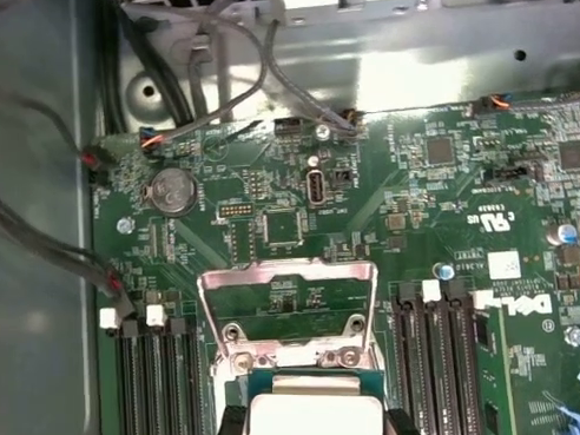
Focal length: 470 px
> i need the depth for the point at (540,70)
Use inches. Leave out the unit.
9.0
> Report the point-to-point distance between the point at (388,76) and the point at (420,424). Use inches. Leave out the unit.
6.4
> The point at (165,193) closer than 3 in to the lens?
Nope
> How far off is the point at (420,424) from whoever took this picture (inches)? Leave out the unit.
7.9
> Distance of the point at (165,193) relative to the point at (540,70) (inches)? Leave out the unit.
7.5
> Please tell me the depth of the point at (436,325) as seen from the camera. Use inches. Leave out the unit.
8.0
